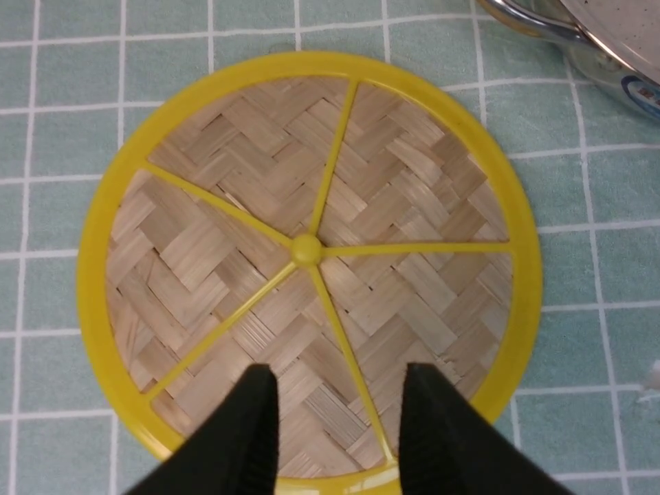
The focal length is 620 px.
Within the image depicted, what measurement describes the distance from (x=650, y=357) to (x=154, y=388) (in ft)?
0.769

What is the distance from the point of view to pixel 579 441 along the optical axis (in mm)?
291

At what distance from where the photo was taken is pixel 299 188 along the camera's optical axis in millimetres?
288

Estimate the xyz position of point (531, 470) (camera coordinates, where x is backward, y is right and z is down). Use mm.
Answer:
(-79, 26, 28)

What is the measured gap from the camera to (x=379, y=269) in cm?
27.9

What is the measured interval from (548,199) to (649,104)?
0.062 m

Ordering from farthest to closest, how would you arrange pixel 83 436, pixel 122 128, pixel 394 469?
pixel 122 128 > pixel 83 436 > pixel 394 469

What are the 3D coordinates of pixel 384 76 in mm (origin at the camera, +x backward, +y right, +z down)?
(-314, 27, -86)

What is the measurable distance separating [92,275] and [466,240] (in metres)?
0.176

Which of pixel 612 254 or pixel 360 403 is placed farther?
pixel 612 254

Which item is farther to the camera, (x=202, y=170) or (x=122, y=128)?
(x=122, y=128)

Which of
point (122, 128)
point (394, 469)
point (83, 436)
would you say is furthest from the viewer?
point (122, 128)

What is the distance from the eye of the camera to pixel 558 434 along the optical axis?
29.2 centimetres

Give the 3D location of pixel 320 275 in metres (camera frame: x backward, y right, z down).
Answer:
(-0.276, -0.004, 0.012)

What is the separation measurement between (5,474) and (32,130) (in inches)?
6.73

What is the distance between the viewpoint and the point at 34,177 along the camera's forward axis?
1.050 feet

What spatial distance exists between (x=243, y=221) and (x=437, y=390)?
19.3cm

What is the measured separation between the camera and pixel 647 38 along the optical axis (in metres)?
0.333

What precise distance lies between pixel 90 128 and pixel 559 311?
25.7 cm

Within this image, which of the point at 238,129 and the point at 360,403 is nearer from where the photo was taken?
the point at 360,403

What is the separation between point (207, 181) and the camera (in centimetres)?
29.4

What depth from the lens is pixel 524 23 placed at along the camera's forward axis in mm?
259

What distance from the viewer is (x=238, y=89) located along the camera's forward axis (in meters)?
0.312
